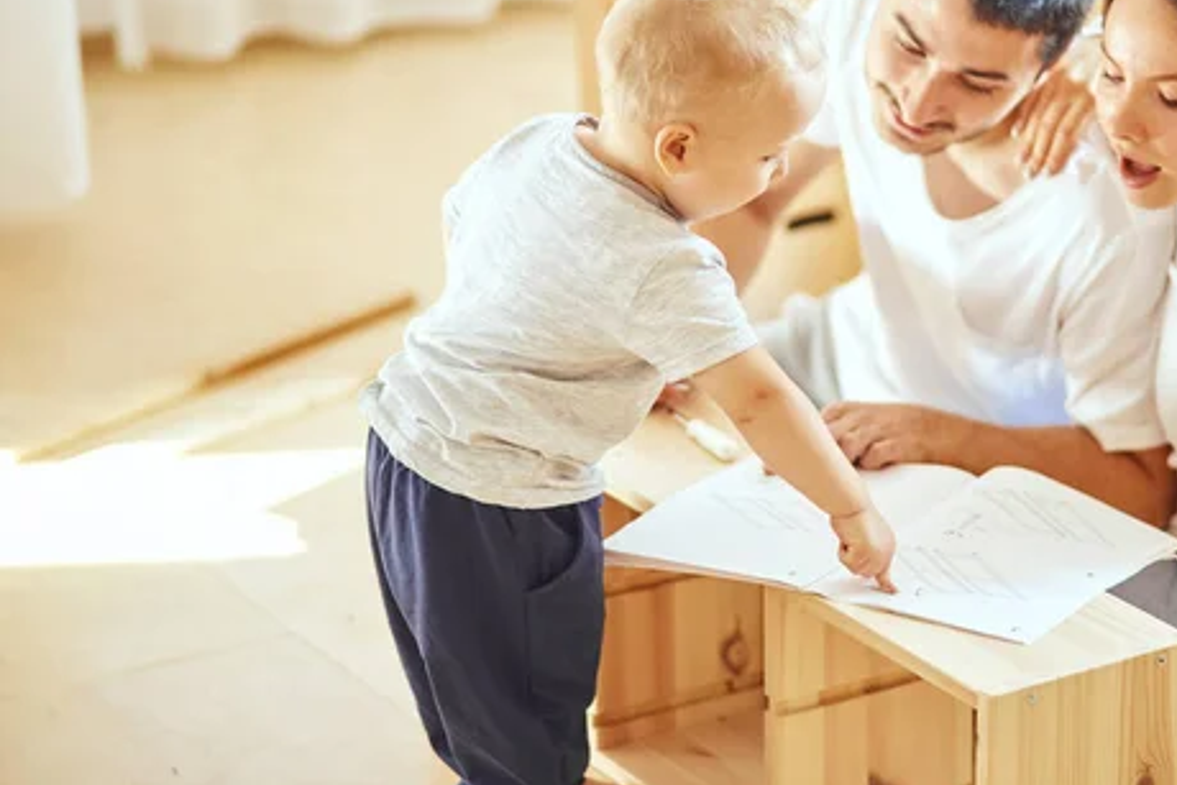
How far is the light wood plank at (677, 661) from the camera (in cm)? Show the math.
Edges: (599, 665), (762, 626)
Actual size ≈ 13.9 cm
Size in the image = sqrt((762 - 599)^2 + (665 - 626)^2) = 168 px
Focal length ≈ 3850 px
Distance from the camera = focal length * actual size / size in the image = 3850 * 13.9 / 168 = 318.5 cm
